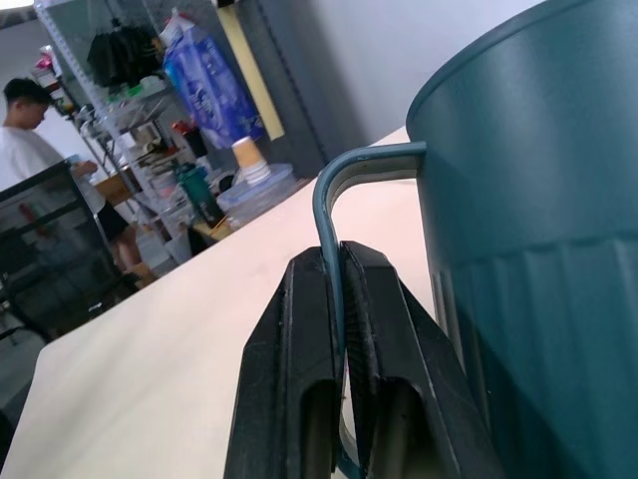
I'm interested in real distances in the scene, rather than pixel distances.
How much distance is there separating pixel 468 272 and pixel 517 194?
0.019 metres

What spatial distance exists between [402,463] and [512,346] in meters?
0.031

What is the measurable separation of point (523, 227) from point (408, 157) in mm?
33

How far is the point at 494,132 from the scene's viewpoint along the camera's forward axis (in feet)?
0.272

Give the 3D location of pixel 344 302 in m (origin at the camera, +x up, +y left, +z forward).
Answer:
(-0.013, -0.006, 0.080)

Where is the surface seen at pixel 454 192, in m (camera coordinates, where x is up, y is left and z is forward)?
(0.011, -0.032, 0.089)

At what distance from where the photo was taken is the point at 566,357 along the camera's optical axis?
6.8 cm

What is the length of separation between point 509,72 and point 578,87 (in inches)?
0.52

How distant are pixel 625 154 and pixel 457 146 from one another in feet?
0.101

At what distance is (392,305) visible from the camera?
7.1cm

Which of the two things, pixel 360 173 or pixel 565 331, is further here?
pixel 360 173

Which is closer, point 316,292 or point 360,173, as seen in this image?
point 316,292

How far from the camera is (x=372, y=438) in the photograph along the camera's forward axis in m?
0.063

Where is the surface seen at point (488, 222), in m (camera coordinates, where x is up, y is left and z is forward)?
(0.004, -0.037, 0.082)

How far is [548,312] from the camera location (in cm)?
7.1

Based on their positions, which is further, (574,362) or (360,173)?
(360,173)

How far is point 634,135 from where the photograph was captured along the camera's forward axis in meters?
0.070

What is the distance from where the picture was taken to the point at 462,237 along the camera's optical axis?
8.7cm

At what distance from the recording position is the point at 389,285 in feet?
0.250

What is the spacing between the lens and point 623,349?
0.063 m
